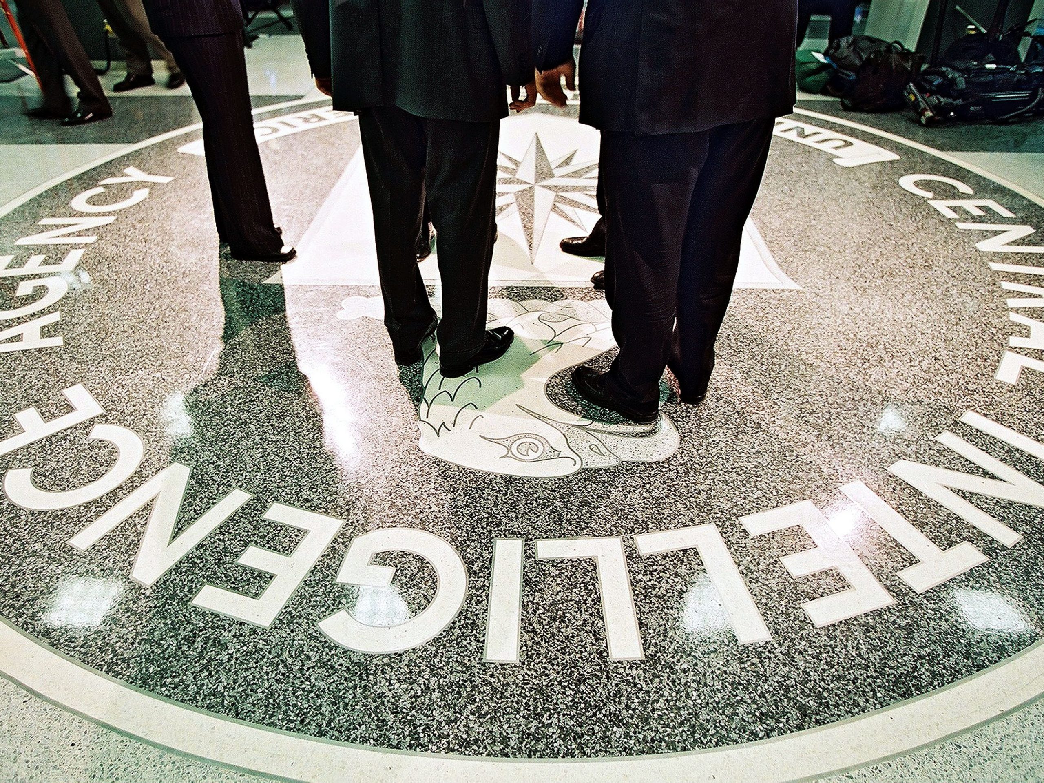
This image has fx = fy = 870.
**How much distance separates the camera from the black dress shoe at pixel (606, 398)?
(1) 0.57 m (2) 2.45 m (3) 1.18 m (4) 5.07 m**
(2) 2.45 m

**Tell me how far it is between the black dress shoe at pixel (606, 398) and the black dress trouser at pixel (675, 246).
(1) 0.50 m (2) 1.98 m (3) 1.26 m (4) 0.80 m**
(1) 0.50 m

